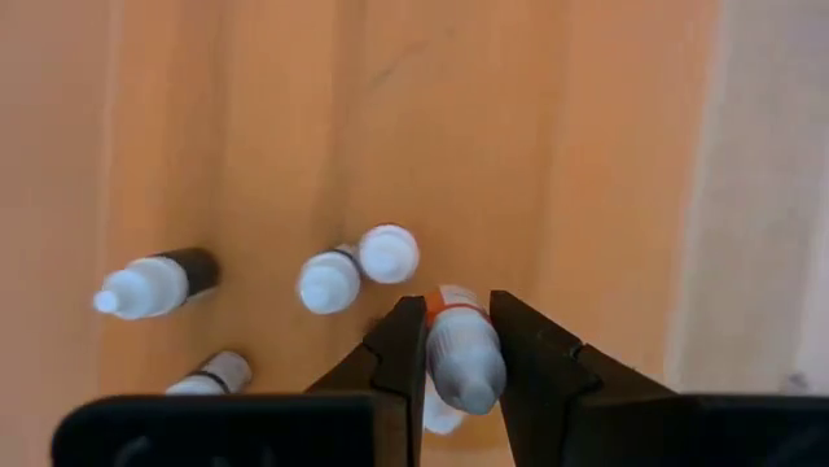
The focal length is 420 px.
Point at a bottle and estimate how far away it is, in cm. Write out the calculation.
Position in the image: (171, 276)
Opposite edges: (148, 257), (164, 312)
Span in the image = √((164 − 148)² + (312 − 257)²) = 57 px
Actual span ≈ 1.6 cm
Depth = focal length × actual span / span in the image = 420 × 1.6 / 57 = 11.8 cm
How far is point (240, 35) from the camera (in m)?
0.15
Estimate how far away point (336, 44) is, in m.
0.15
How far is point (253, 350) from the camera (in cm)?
15.3
